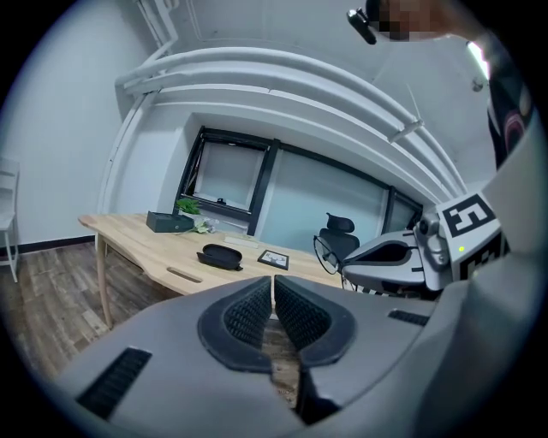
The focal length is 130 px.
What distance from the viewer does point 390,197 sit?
141.2 centimetres

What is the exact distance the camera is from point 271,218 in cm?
141.3

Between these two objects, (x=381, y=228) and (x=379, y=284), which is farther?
(x=381, y=228)

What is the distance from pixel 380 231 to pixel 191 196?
2.478 metres

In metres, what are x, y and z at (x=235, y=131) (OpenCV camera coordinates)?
(-0.436, -0.980, 1.289)

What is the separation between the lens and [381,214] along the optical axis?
1.472 meters

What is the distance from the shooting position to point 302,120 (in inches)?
41.48

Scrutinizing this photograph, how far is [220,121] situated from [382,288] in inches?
64.55

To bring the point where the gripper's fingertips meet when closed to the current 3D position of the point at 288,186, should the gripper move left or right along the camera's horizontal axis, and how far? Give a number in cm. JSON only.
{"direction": "right", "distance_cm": 16.6}

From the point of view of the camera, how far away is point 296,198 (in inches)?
55.58

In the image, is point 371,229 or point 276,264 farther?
point 371,229

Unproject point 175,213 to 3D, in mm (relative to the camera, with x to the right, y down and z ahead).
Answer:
(-1097, -38, 1259)

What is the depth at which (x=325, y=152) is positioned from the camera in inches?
50.49

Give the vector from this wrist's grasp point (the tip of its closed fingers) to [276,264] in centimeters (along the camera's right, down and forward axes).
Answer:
(0.6, 18.0, 49.4)

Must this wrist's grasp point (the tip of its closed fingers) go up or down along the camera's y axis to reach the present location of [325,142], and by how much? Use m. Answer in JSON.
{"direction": "up", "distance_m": 0.772}

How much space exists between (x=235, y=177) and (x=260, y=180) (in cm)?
35.9

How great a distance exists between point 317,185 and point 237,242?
3.597ft

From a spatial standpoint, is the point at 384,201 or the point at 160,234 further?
the point at 384,201

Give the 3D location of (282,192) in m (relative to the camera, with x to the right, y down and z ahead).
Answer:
(0.107, -0.264, 1.405)

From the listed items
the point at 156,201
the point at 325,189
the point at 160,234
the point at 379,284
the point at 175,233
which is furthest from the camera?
the point at 325,189

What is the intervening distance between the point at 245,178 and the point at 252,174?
9.0 cm

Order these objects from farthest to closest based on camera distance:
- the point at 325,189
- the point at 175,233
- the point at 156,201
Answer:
the point at 325,189, the point at 156,201, the point at 175,233

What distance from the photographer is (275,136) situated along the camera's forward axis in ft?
4.080

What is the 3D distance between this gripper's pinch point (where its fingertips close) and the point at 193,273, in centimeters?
36.8

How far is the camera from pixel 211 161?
1.419 metres

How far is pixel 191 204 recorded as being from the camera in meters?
0.808

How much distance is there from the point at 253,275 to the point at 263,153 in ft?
4.482
